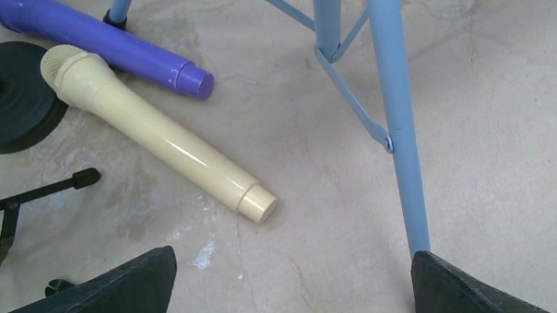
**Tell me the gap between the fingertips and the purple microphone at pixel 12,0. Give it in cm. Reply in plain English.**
Straight-line range from the fingertips to the purple microphone at pixel 12,0: 38.3 centimetres.

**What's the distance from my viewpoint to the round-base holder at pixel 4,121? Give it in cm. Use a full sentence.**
The round-base holder at pixel 4,121 sits 34.8 centimetres from the camera.

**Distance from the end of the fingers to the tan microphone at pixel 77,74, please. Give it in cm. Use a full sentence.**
The gap between the jaw tips and the tan microphone at pixel 77,74 is about 28.4 centimetres.

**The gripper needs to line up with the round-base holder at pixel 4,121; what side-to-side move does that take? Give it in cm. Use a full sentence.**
With respect to the gripper tips, the lateral displacement of the round-base holder at pixel 4,121 is 26.5 centimetres to the left.

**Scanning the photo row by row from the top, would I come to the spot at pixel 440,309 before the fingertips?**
No.

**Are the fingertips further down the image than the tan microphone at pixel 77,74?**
Yes.

